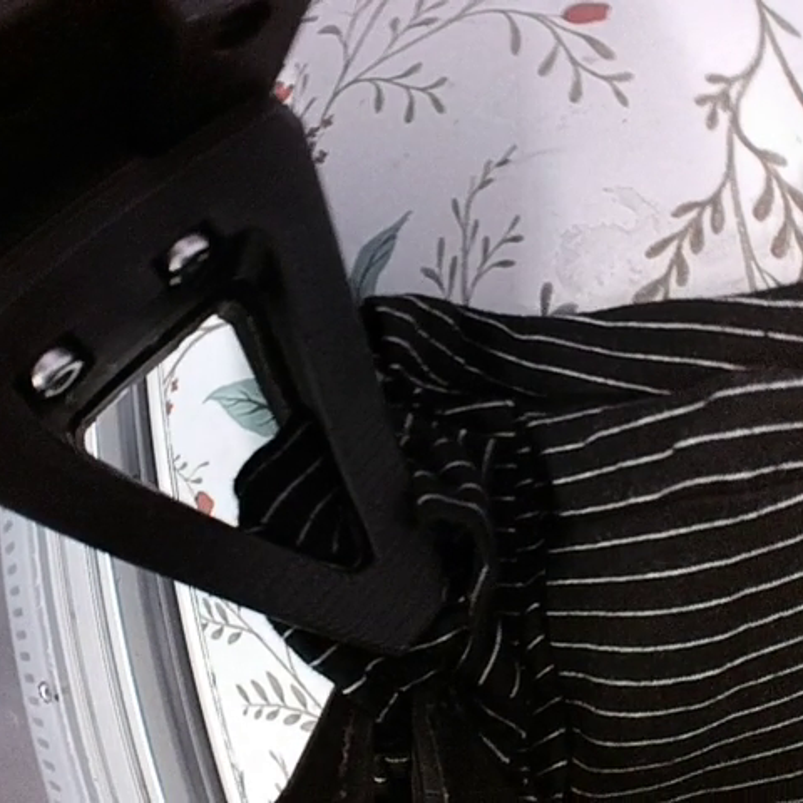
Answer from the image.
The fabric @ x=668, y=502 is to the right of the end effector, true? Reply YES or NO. YES
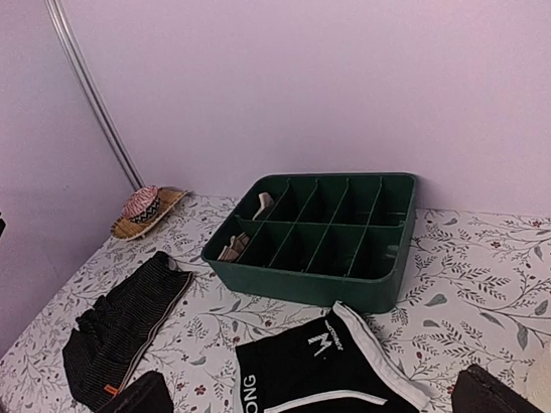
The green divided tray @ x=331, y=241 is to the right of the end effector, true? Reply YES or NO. YES
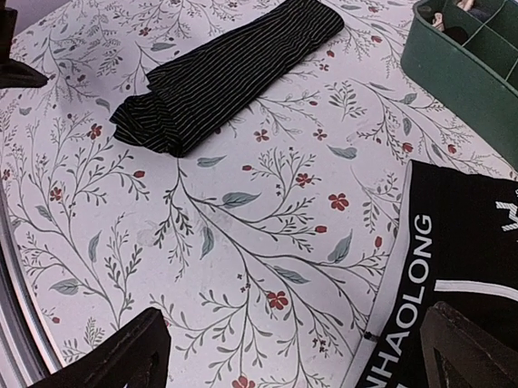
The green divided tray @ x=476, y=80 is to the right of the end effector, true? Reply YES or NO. YES
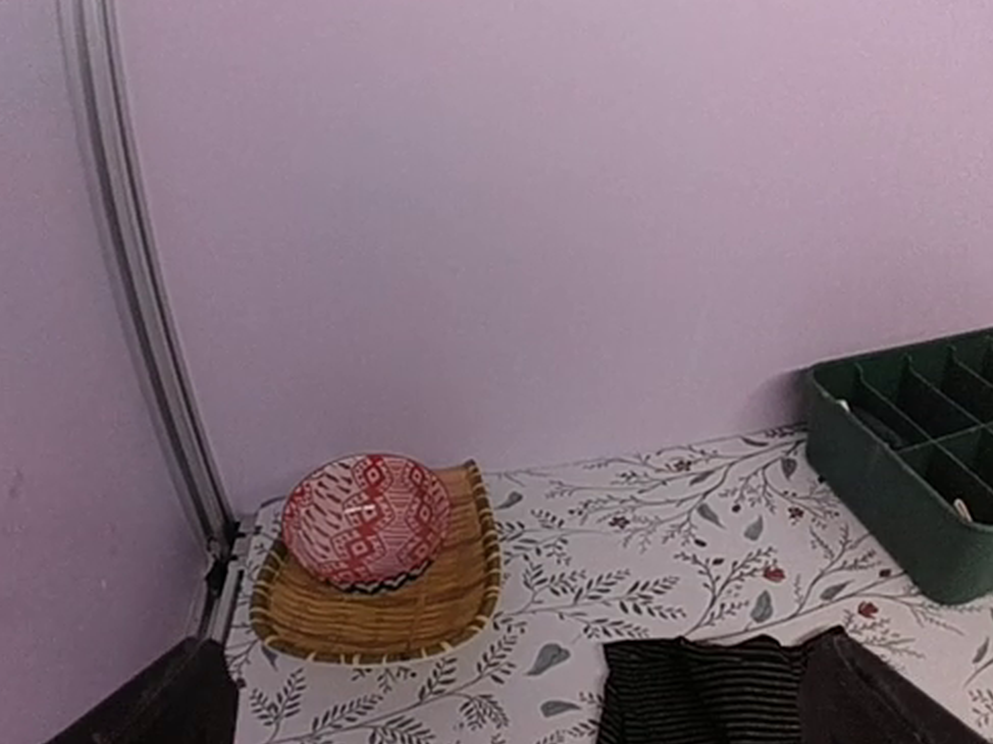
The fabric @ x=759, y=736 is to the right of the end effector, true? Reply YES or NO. YES
